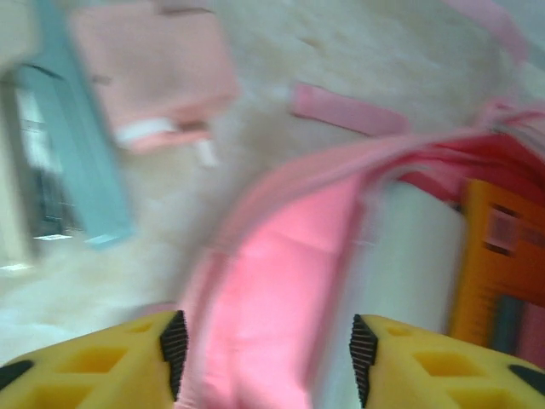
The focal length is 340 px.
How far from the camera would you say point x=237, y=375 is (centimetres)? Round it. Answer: I'd say 22 centimetres.
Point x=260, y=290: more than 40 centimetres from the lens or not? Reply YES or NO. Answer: NO.
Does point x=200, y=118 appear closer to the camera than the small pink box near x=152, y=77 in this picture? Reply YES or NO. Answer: NO.
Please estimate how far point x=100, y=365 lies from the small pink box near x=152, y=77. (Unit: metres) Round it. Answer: Looks like 0.15 metres.
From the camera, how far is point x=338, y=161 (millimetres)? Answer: Its depth is about 210 millimetres.
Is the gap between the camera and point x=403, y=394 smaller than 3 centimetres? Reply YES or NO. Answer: NO.
